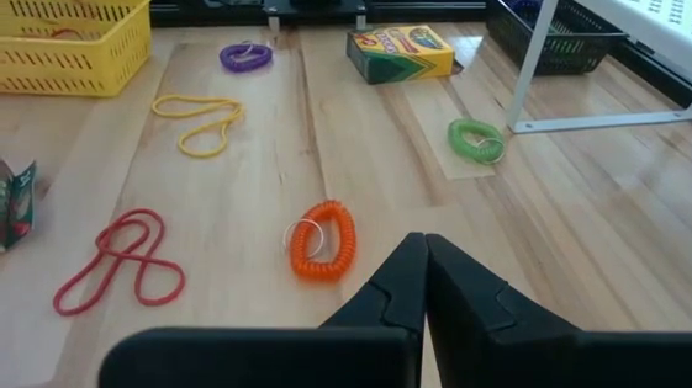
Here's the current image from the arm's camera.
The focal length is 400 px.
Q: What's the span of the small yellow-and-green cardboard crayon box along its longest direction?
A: about 10.7cm
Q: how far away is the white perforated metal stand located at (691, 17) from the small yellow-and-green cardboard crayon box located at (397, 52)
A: about 24.8cm
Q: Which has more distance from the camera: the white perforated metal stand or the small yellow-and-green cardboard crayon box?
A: the small yellow-and-green cardboard crayon box
